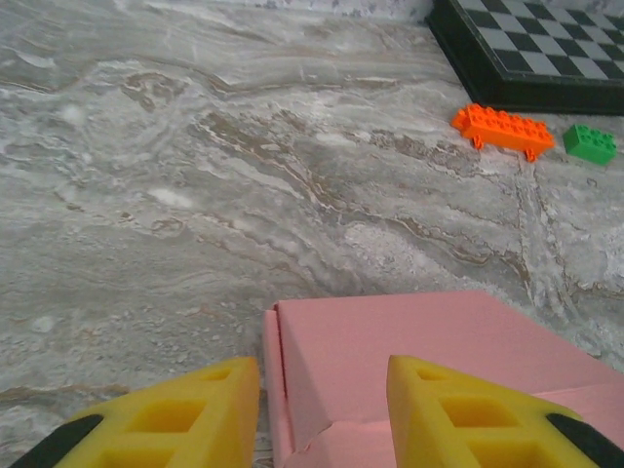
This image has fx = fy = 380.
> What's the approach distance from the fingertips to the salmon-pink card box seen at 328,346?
Approx. 7.3cm.
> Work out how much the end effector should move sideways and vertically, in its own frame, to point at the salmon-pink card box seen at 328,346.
Right: 0.3cm, then down: 5.5cm.
